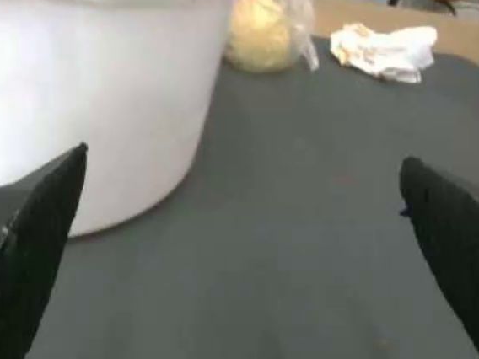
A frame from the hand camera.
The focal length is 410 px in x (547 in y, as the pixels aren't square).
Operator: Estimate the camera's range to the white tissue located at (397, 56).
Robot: 412mm
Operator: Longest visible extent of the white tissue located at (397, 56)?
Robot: 101mm
